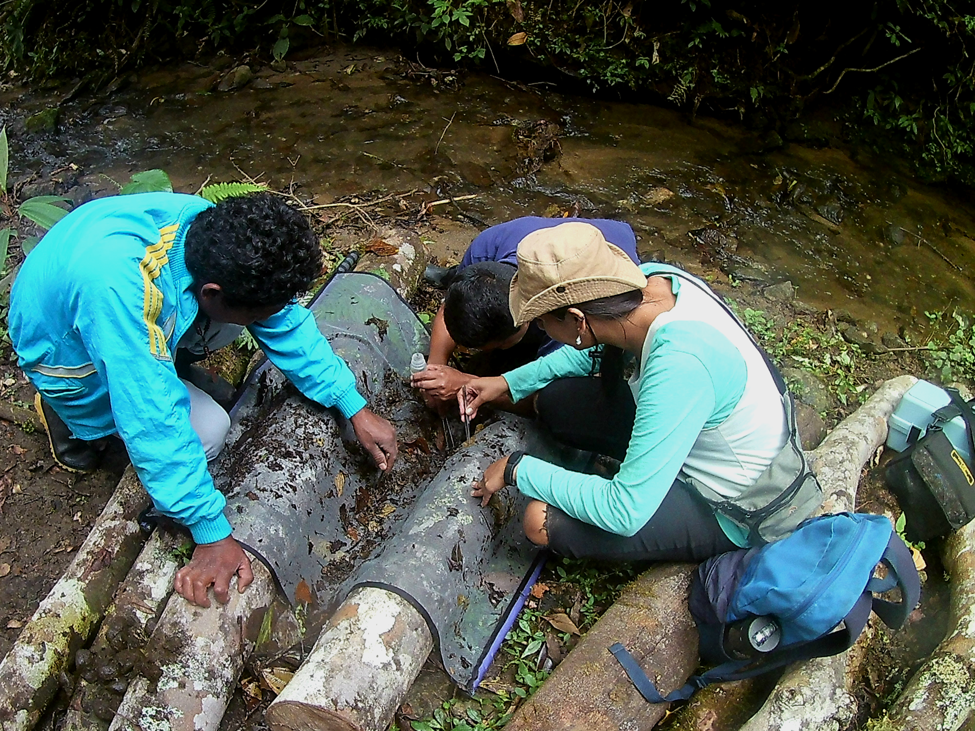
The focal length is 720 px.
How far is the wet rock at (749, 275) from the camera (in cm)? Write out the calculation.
Edges: (722, 267), (770, 277)
Physical span ≈ 38.5 cm
Span in pixels = sqrt((770 - 722)^2 + (277 - 267)^2) = 49 px
Depth = focal length * physical span / span in pixels = 720 * 38.5 / 49 = 565.7 cm
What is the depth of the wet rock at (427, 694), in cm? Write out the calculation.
Edges: (443, 670), (412, 719)
Physical span ≈ 23.1 cm
Span in pixels = sqrt((443 - 412)^2 + (719 - 670)^2) = 58 px
Depth = focal length * physical span / span in pixels = 720 * 23.1 / 58 = 286.8 cm
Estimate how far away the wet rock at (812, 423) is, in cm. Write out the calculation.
Edges: (798, 400), (805, 450)
Physical span ≈ 28.4 cm
Span in pixels = sqrt((805 - 798)^2 + (450 - 400)^2) = 50 px
Depth = focal length * physical span / span in pixels = 720 * 28.4 / 50 = 409.0 cm
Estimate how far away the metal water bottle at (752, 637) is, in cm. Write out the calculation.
Edges: (724, 637), (781, 637)
Physical span ≈ 20.0 cm
Span in pixels = 781 - 724 = 57 px
Depth = focal length * physical span / span in pixels = 720 * 20.0 / 57 = 252.6 cm
